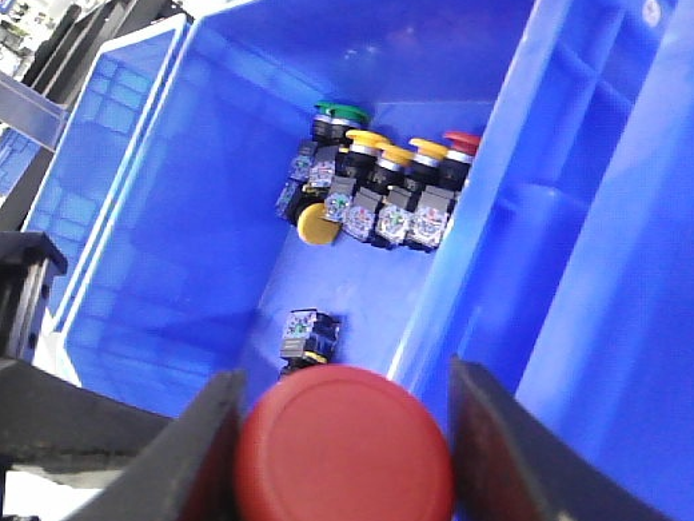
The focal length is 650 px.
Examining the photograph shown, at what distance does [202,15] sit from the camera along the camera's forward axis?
54.1cm

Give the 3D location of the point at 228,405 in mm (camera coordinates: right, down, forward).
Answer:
(-18, 22, 99)

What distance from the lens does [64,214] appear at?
2.773ft

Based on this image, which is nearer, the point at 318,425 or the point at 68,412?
the point at 318,425

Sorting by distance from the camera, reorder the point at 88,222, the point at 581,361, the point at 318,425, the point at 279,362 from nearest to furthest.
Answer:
the point at 318,425 → the point at 581,361 → the point at 279,362 → the point at 88,222

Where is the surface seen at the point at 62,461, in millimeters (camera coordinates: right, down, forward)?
(-68, 48, 159)

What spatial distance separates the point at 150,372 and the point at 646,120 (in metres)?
0.473

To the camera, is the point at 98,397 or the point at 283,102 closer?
the point at 98,397

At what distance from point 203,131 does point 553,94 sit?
41.3 centimetres

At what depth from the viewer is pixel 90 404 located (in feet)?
0.528

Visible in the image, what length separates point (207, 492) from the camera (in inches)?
3.40

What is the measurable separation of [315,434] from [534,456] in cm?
3.8

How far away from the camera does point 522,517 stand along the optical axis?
0.077m

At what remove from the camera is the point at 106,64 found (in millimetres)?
878

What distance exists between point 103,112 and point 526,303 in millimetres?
798

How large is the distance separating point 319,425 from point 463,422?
24 mm

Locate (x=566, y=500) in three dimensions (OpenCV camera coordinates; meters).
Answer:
(0.024, 0.027, 0.074)

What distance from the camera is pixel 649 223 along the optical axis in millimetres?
149

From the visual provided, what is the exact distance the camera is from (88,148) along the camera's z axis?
864 mm

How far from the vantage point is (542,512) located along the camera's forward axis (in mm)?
72

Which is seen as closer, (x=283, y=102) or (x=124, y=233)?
(x=124, y=233)

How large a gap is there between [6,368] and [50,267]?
27mm

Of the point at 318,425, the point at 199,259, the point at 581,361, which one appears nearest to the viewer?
the point at 318,425
